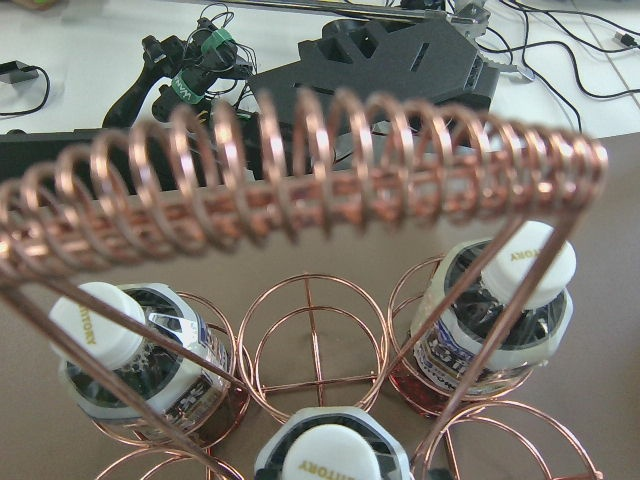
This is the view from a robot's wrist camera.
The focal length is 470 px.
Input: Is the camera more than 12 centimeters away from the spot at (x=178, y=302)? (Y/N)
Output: Y
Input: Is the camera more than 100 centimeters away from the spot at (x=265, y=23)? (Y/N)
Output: N
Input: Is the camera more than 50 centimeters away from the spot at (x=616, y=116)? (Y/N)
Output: Y
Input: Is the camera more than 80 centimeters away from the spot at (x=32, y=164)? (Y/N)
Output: N
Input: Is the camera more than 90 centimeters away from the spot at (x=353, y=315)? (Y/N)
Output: N
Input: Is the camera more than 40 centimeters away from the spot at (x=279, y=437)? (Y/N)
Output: N
